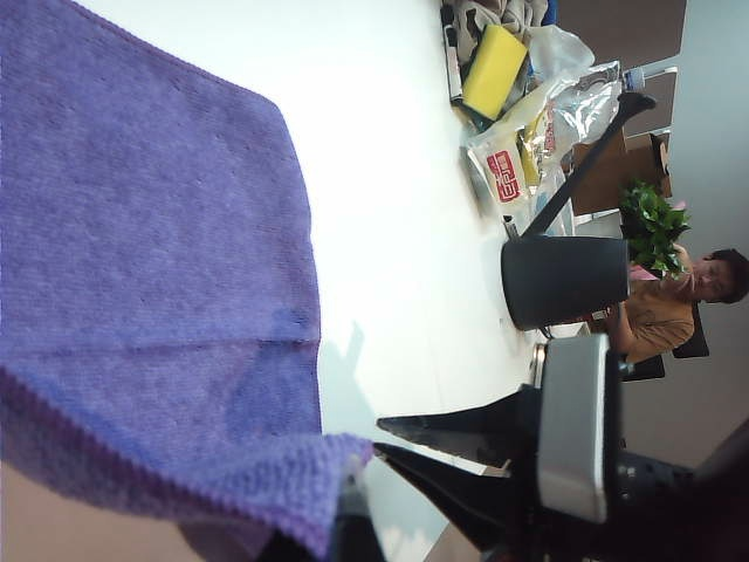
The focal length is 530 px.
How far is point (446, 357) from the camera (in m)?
0.556
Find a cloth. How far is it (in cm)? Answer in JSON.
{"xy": [159, 324], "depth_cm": 25.0}
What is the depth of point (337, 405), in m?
0.372
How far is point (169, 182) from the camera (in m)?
0.271
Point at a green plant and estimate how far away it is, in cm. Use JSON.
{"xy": [653, 225], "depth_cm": 133.1}
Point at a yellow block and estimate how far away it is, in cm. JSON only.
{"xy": [500, 53], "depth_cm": 69.3}
